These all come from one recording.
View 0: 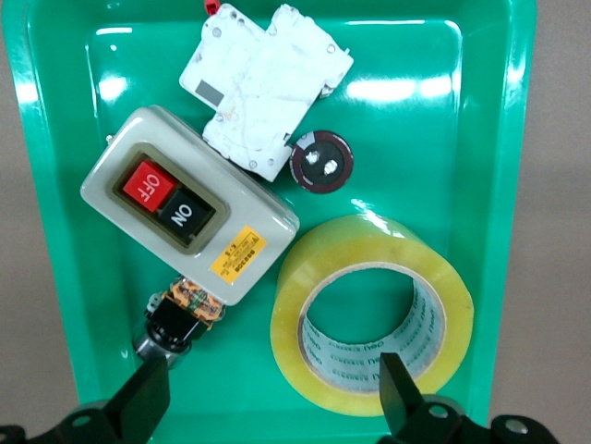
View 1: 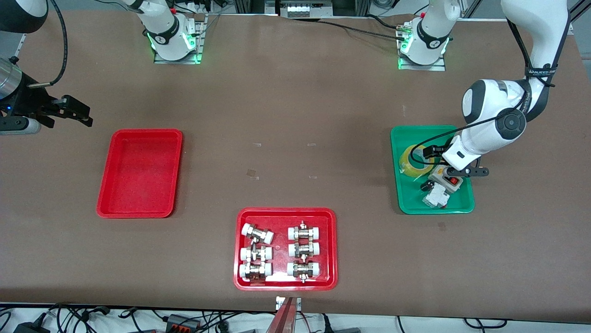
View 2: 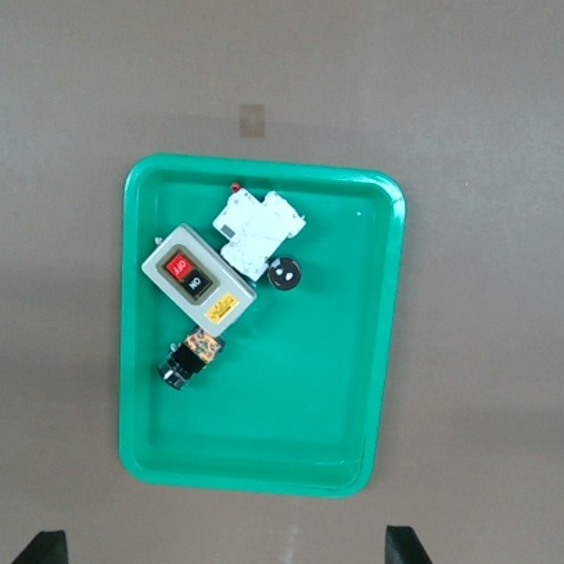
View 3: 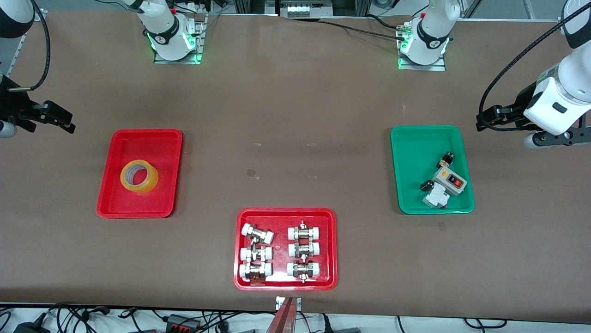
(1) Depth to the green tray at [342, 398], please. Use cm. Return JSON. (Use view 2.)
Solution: {"answer_cm": 56.8}
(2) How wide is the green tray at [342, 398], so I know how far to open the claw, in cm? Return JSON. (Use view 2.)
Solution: {"answer_cm": 26.6}
